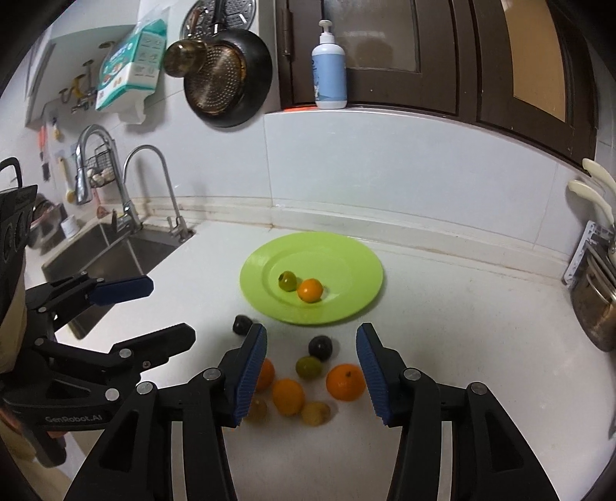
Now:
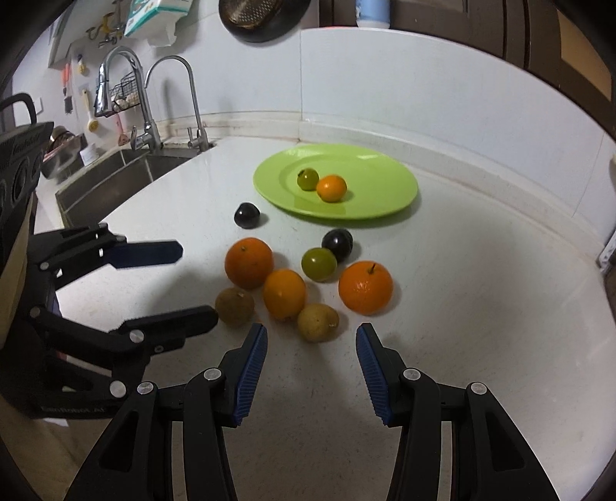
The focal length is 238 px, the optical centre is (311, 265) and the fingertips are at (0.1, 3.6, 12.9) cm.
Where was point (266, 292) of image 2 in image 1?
[274, 398]
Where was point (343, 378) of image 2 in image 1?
[339, 446]
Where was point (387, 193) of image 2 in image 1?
[357, 285]
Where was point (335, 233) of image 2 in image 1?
[318, 340]
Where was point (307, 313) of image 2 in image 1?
[306, 409]
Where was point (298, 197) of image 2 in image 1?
[282, 301]
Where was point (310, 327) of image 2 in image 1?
[310, 419]
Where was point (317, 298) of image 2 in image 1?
[312, 396]
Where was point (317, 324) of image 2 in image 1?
[315, 415]
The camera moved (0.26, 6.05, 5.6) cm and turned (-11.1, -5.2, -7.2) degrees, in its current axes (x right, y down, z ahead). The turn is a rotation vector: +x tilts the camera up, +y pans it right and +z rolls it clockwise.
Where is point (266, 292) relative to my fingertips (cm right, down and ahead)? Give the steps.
Same point in image 1: (274, 398)
Lens distortion: too large to triangulate
Estimated depth ≈ 16.1 cm
Right of the camera = (x − centre x) × depth / focal length = (266 − 311) × 16.1 / 238 = -3.0 cm
Down from the camera = (y − centre y) × depth / focal length = (292 − 265) × 16.1 / 238 = 1.8 cm
From the fingertips = (right, down, depth) − fingertips = (-3.0, 1.8, 16.1) − (0.1, 3.6, 12.9) = (-3.1, -1.8, 3.2) cm
If I closed now, would that point be between the fingertips? no
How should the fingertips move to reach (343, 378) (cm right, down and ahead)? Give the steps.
Same point in image 1: (339, 446)
Lens distortion: too large to triangulate
Estimated depth ≈ 13.9 cm
Right of the camera ≈ 2.1 cm
Down from the camera ≈ 7.2 cm
From the fingertips = (right, down, depth) − fingertips = (2.1, 7.2, 13.9) − (0.1, 3.6, 12.9) = (2.0, 3.6, 1.0) cm
If I closed now, would that point be between the fingertips? no
